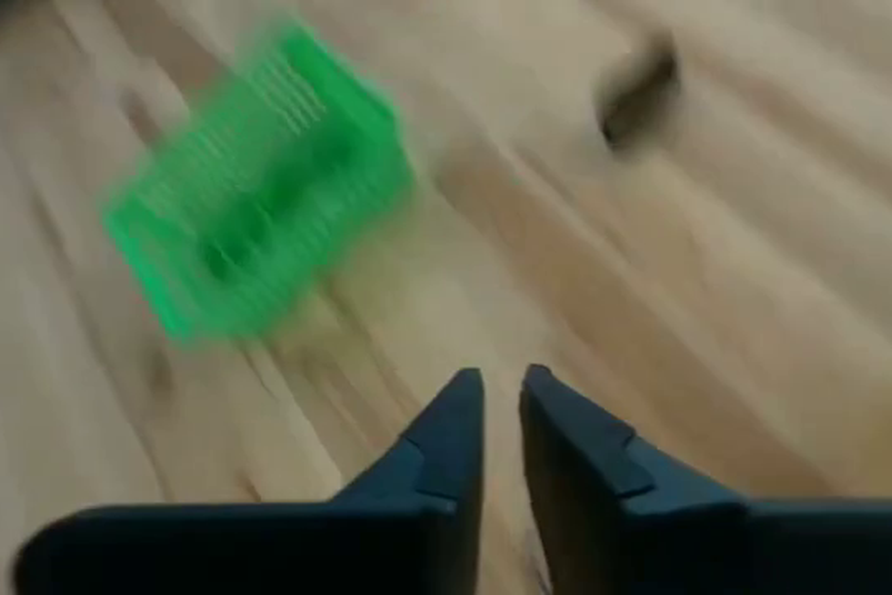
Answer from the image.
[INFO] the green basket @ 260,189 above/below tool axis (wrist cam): Up: 2 mm.
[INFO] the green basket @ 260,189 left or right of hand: Left.
